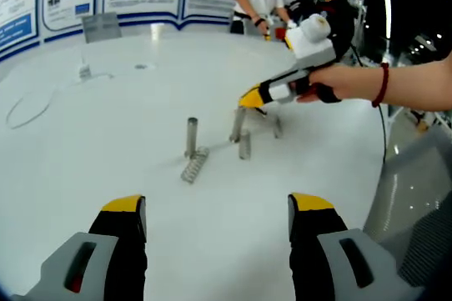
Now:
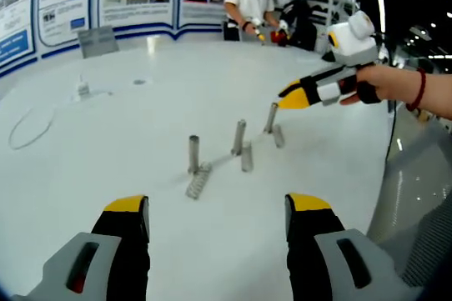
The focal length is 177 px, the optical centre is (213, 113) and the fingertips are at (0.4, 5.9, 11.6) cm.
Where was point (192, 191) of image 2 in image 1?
[187, 174]
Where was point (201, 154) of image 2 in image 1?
[199, 138]
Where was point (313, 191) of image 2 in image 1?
[311, 185]
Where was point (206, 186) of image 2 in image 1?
[202, 171]
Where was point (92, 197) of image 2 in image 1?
[86, 180]
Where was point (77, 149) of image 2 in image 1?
[74, 129]
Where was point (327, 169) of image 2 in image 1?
[324, 164]
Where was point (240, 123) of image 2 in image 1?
[239, 111]
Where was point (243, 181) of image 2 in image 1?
[241, 168]
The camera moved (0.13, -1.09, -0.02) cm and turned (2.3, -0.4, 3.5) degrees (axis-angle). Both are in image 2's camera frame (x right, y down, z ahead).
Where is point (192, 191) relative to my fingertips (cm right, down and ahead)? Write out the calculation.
In image 1: (187, 174)
Lens distortion: small
Corrected for the turn = (187, 174) rotated by (-2.3, 0.4, -3.5) degrees = (192, 183)
Parallax in y = 183 - 191 = -8 px, too small to triangulate
Depth ≈ 19.4 cm
Right of the camera ≈ -2.6 cm
Down from the camera ≈ 9.1 cm
From the fingertips = (right, down, depth) - fingertips = (-2.6, 9.1, 19.4) - (0.4, 5.9, 11.6) = (-3.0, 3.2, 7.8) cm
Would closing now pinch that exact spot? no
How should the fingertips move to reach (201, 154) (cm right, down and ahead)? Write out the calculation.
In image 1: (199, 138)
Lens distortion: small
Corrected for the turn = (199, 138) rotated by (-2.3, 0.4, -3.5) degrees = (202, 146)
Parallax in y = 146 - 154 = -8 px, too small to triangulate
Depth ≈ 25.9 cm
Right of the camera ≈ -1.9 cm
Down from the camera ≈ 6.1 cm
From the fingertips = (right, down, depth) - fingertips = (-1.9, 6.1, 25.9) - (0.4, 5.9, 11.6) = (-2.3, 0.2, 14.3) cm
Would closing now pinch that exact spot? no
